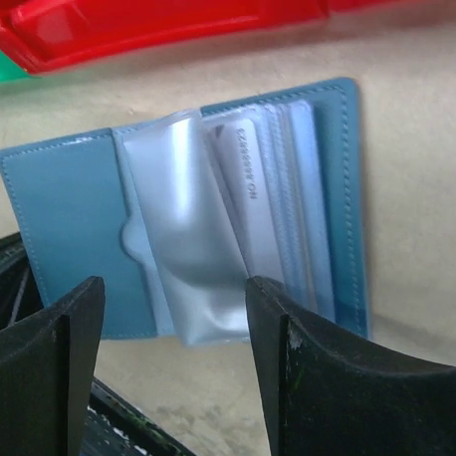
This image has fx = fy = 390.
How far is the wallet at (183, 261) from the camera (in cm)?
16.3
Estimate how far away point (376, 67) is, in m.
0.119
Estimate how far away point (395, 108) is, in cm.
11.9
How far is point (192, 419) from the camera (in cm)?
22.6
